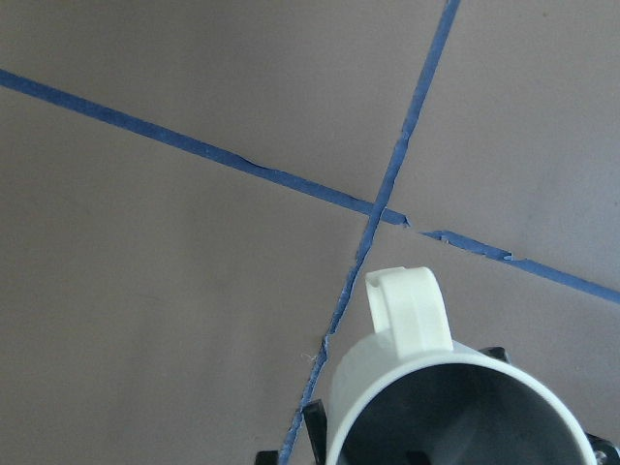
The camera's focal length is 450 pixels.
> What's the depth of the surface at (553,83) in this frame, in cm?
35.6
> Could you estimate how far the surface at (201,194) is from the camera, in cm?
32.6
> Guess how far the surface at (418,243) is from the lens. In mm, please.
361
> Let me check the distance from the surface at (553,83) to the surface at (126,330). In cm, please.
38.1
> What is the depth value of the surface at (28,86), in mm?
295
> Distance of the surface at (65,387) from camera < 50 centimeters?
Yep
